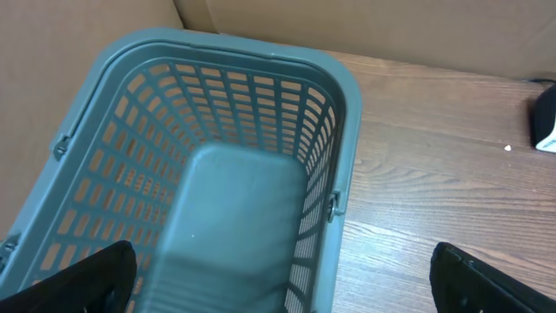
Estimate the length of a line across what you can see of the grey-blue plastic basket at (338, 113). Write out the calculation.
Actual size ≈ 27.6 cm
Opposite edges: (46, 162), (349, 188)
Apparent size = √((349 - 46)² + (188 - 162)²) = 304 px
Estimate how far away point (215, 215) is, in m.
0.511
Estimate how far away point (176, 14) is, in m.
0.726
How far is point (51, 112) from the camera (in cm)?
42.8
